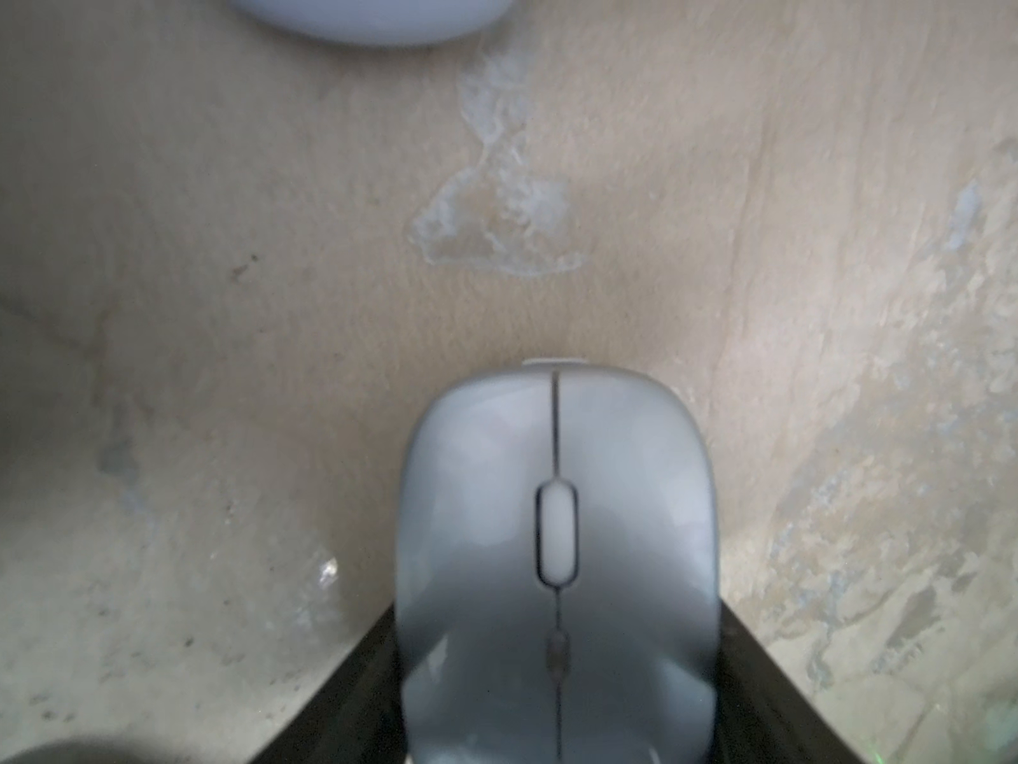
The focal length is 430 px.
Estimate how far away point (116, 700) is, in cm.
8.0
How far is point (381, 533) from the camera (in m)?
0.082
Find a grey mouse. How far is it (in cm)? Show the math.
Position in the image: (558, 606)
Endpoints: (397, 563), (717, 563)
Size in pixels = 717 - 397 = 320 px
Actual size ≈ 5.2 cm
Distance = focal length × actual size / size in pixels = 430 × 5.2 / 320 = 7.0 cm
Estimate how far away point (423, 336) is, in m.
0.076
